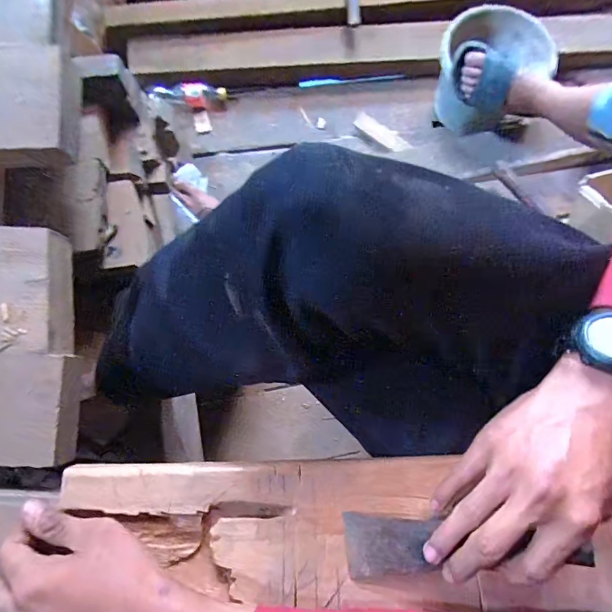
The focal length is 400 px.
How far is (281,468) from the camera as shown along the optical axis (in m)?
0.325

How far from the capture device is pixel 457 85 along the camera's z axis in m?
0.930

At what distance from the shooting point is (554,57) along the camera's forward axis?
39.47 inches

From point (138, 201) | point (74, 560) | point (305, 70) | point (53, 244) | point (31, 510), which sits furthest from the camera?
point (305, 70)

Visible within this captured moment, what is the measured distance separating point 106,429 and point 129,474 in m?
0.203

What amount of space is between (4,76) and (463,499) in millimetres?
557

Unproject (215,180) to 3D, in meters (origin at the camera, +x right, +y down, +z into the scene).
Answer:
(-0.245, -0.339, 1.080)

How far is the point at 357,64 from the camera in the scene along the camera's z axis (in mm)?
1138

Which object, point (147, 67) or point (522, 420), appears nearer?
point (522, 420)

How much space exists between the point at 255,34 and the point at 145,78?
37.1 centimetres

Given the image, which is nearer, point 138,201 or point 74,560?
point 74,560

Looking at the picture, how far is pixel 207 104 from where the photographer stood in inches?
44.38

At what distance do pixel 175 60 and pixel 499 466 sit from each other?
136.6cm

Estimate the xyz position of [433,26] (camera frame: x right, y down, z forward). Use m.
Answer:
(0.385, -0.841, 1.201)

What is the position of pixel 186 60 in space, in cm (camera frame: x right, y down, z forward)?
(-36.5, -74.8, 121.6)

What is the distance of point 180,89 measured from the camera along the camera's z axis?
44.15 inches

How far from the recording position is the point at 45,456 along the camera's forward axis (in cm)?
34.0

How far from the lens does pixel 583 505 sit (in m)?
0.247

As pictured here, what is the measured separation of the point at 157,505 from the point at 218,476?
51mm

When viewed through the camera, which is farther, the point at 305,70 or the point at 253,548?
the point at 305,70

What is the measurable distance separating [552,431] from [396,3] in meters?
1.279

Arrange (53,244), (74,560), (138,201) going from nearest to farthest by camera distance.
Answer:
(74,560) < (53,244) < (138,201)

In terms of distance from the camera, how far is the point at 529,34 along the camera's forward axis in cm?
103.0
